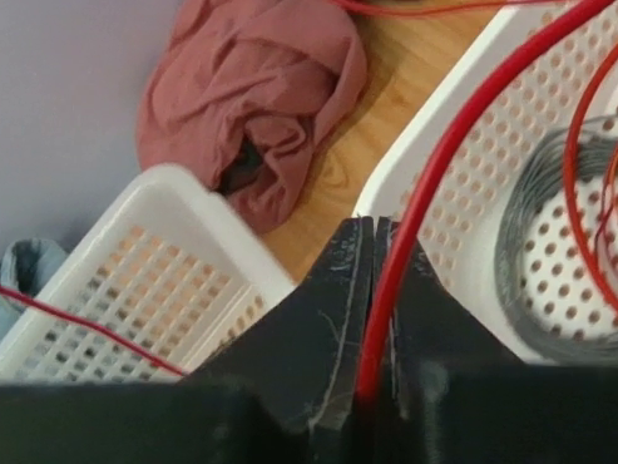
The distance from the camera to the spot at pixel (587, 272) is 16.0 inches.
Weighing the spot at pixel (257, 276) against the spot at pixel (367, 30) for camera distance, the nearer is the spot at pixel (257, 276).
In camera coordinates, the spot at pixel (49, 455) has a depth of 1.4 inches.
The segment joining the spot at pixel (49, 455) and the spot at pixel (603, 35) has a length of 17.1 inches.
